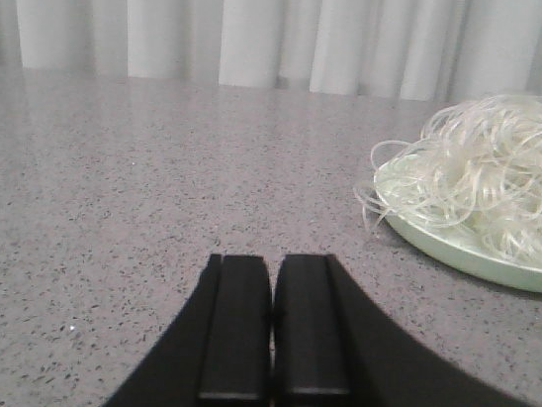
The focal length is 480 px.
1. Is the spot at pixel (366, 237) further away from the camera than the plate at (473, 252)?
yes
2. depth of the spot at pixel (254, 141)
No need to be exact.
about 0.48 meters
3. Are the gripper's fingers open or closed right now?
Closed, or nearly so
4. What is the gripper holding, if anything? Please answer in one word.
Nothing
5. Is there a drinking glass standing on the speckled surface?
No, there isn't
